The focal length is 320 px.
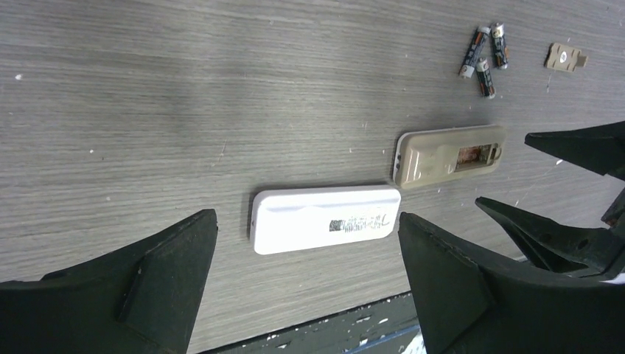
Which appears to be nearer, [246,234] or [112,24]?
[112,24]

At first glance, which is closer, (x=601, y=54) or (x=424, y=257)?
(x=424, y=257)

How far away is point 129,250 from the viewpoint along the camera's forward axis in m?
0.095

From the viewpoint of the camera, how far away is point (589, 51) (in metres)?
0.358

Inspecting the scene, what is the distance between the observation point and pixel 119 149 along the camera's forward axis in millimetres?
183

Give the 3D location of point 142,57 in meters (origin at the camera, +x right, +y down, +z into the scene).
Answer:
(-0.092, -0.065, 0.172)

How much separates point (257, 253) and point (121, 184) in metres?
0.102

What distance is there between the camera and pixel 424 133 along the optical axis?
0.272 metres

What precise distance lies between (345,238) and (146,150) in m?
0.160

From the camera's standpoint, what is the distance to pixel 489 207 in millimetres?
266

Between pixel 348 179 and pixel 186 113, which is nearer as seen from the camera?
pixel 186 113

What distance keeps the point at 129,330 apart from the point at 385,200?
0.724 ft

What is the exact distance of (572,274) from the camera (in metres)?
0.216

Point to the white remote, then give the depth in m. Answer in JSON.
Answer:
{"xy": [324, 220], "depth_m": 0.245}

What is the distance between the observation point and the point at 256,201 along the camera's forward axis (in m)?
0.227

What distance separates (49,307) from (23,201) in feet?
0.531

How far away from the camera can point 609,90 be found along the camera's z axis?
0.411 metres

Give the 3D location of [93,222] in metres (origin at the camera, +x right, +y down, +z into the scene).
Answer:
(-0.133, 0.027, 0.191)
